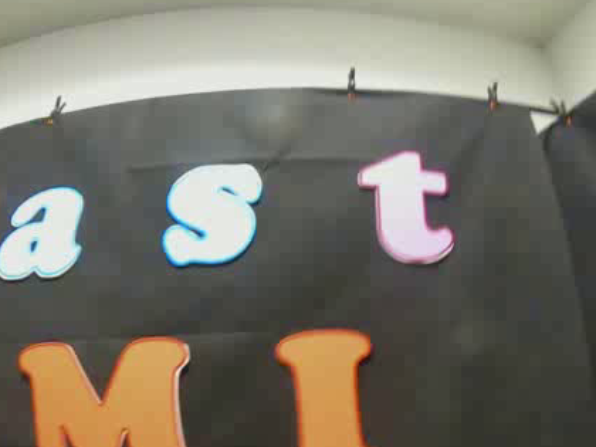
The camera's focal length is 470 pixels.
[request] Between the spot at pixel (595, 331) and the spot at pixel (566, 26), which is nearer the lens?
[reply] spot at pixel (595, 331)
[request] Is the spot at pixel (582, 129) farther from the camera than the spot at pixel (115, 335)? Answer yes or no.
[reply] yes
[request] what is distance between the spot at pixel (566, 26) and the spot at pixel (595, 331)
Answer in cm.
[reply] 185.1
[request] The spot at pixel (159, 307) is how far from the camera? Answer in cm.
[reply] 82.5
